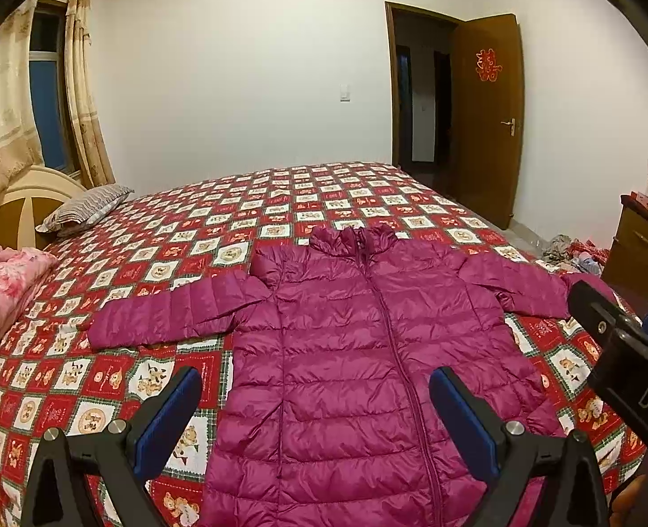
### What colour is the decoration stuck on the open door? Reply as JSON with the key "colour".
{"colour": "red"}

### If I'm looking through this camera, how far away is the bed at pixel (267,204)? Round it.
0.93m.

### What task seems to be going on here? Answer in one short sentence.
A robot with two grippers seems to be about to fold a jacket laid out on a bed.

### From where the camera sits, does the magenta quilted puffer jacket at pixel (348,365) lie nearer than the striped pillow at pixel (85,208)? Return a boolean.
True

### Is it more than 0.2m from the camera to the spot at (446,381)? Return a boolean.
False

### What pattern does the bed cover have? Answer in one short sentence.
It has a checked patchwork of squares with small pictures in them.

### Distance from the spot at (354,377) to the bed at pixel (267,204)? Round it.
0.74m.

